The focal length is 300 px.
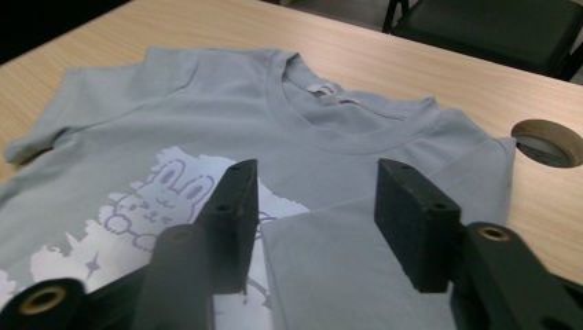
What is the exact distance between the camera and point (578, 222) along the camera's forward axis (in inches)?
7.37

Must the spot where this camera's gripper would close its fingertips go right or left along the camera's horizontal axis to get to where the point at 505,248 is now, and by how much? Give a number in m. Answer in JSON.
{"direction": "right", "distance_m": 0.036}

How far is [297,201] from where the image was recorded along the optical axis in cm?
21.2

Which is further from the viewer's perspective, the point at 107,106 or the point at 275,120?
the point at 107,106

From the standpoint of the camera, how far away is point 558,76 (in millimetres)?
678

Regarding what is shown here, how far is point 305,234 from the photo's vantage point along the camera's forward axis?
19.7 centimetres

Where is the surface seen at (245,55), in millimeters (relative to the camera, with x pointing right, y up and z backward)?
(-49, 118, -323)

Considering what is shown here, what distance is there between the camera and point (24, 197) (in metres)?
0.229

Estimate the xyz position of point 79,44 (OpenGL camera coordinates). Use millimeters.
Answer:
(-272, 154, -380)

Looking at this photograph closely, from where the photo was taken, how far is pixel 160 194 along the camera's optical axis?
22.5cm

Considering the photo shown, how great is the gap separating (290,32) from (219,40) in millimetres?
86

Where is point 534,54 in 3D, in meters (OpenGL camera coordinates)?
(0.532, 0.241, -0.649)

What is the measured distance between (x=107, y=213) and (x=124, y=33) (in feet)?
0.931

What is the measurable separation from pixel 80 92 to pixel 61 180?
123 millimetres

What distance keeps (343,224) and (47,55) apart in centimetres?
41.8

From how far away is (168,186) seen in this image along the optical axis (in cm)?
23.0

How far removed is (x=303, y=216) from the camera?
0.205m

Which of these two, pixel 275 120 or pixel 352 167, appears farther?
pixel 275 120

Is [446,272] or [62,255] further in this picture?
[62,255]

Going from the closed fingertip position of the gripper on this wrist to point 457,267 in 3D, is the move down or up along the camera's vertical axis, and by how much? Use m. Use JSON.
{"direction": "down", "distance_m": 0.018}

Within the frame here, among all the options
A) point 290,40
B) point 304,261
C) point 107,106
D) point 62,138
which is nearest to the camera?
point 304,261

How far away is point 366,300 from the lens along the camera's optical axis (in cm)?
16.9

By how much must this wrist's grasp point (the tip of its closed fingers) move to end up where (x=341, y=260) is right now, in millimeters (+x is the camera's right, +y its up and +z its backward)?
(22, -53, -72)

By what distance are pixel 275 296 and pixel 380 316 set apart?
0.059 metres

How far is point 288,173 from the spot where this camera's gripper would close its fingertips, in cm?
11.5

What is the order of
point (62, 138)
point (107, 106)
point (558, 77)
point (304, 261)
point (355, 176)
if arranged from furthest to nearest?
point (558, 77)
point (107, 106)
point (62, 138)
point (355, 176)
point (304, 261)

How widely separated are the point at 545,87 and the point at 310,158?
222 mm
